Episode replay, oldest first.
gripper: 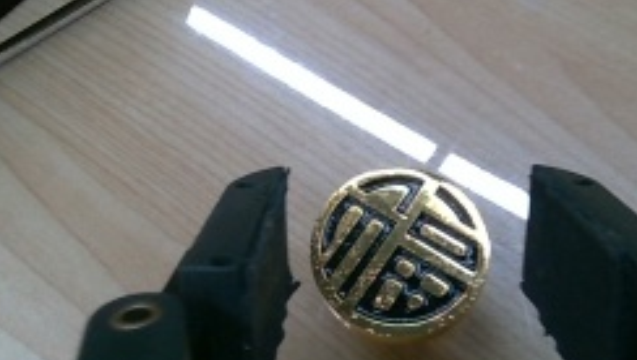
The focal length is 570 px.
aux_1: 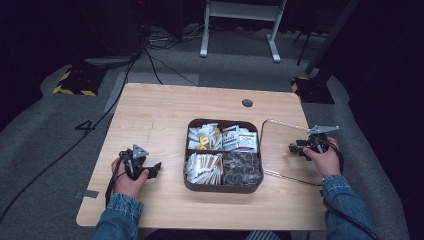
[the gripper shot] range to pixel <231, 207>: 8.7 cm
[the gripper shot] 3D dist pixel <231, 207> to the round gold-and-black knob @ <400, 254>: 3.4 cm
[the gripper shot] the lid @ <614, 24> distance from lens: 15.1 cm
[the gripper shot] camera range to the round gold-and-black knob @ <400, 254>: 10.4 cm
